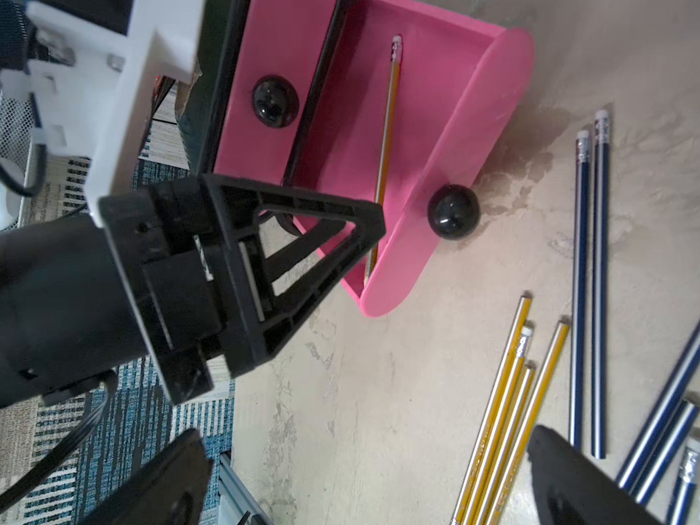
### the surface at (84, 388) or the surface at (418, 96) nearer to camera
Answer in JSON.
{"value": "surface at (84, 388)"}

